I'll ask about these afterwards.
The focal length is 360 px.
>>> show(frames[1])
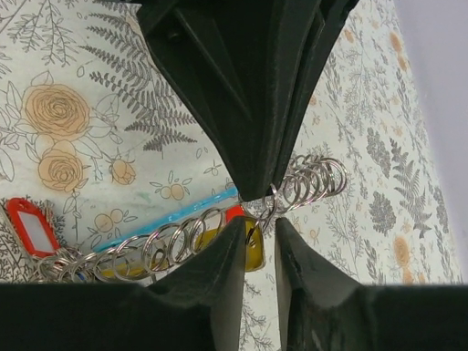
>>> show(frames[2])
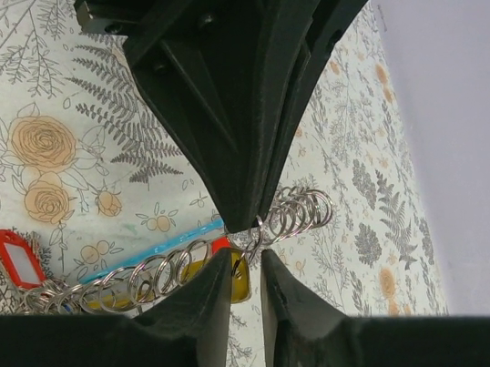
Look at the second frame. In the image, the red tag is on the left.
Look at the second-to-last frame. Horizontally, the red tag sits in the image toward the left.
